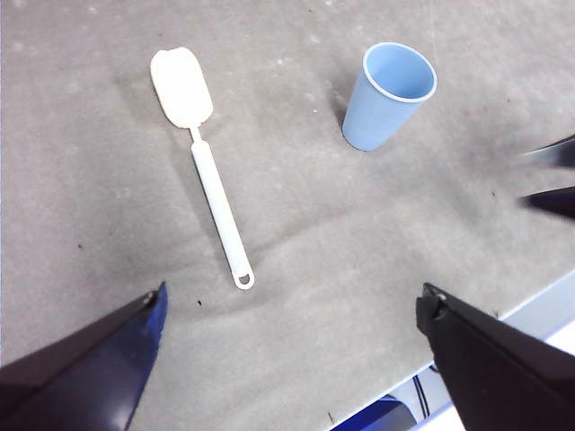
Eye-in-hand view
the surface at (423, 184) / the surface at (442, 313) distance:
0.418 m
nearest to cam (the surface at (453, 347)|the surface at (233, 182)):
the surface at (453, 347)
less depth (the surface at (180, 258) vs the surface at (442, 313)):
the surface at (442, 313)
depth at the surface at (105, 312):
0.363 m
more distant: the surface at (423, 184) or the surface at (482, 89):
the surface at (482, 89)
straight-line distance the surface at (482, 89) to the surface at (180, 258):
0.512 m
